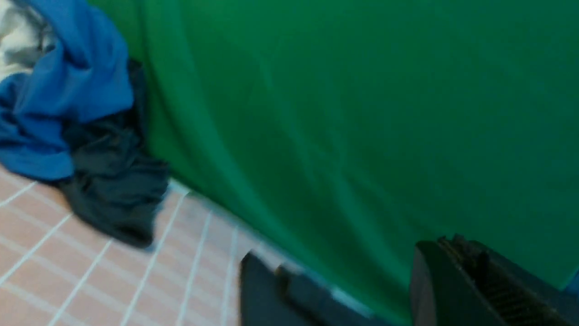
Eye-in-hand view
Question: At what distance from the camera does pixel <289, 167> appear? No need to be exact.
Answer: 63 cm

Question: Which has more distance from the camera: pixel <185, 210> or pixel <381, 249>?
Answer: Pixel <381, 249>

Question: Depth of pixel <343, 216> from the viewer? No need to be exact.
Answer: 64 cm

